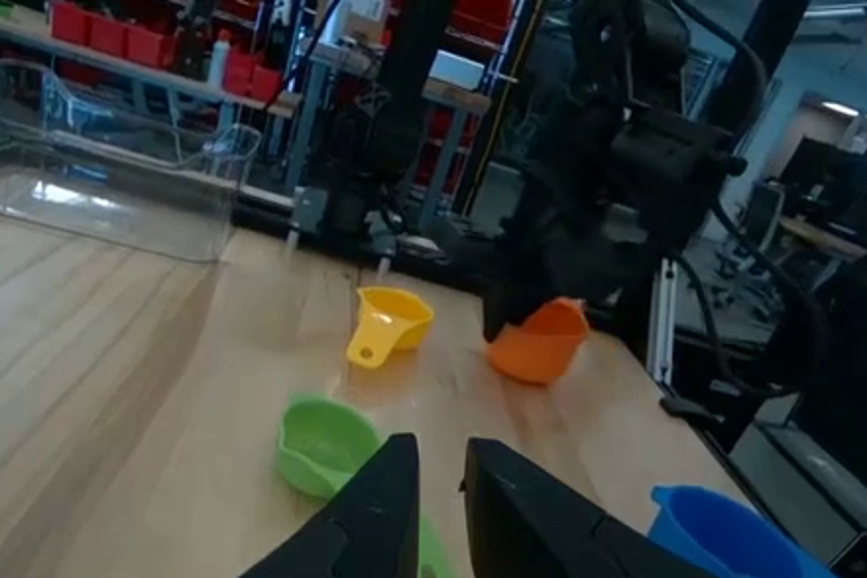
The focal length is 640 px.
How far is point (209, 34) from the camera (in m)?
2.889
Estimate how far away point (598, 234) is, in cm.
47.4
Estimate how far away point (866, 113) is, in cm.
435.7
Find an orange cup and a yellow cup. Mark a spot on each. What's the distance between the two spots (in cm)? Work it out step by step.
Orange cup: pixel (531, 350), depth ~ 56.1 cm
Yellow cup: pixel (392, 329), depth ~ 51.3 cm
Difference across the image ~ 12.4 cm
Depth difference = 56.1 - 51.3 = 4.8 cm
Total distance = sqrt(difference across the image**2 + depth difference**2) = sqrt(12.4**2 + 4.8**2) = 13.3 cm
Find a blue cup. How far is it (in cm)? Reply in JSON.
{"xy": [732, 547], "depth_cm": 39.1}
